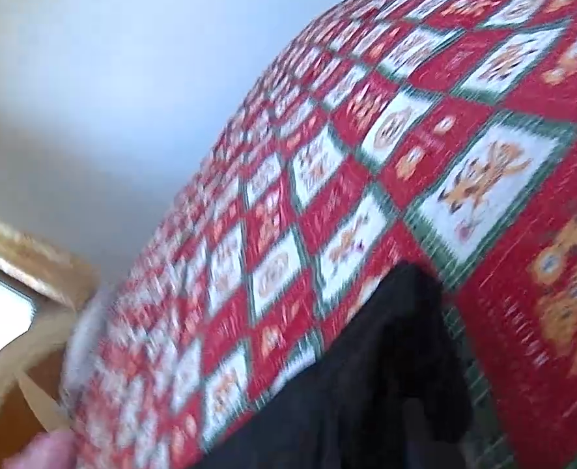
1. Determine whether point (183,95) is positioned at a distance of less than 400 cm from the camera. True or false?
true
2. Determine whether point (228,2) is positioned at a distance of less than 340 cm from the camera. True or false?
true
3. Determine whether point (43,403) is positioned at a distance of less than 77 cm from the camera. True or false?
false
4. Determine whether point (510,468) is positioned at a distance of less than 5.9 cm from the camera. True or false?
false
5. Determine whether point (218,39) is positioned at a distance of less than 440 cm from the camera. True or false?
true
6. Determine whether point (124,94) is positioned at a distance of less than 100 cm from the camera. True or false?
false
